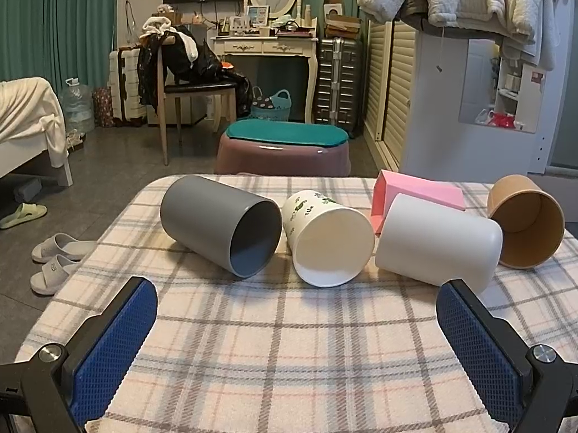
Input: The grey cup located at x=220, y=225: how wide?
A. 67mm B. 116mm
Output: A
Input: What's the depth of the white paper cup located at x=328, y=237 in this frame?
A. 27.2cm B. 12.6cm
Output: A
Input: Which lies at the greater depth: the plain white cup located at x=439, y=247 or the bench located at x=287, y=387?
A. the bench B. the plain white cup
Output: B
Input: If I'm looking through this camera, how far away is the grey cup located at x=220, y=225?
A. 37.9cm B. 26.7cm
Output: B
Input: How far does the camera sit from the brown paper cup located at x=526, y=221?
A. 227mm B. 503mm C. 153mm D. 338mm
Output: D
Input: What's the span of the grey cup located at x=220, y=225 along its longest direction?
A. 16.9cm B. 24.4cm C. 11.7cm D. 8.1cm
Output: C
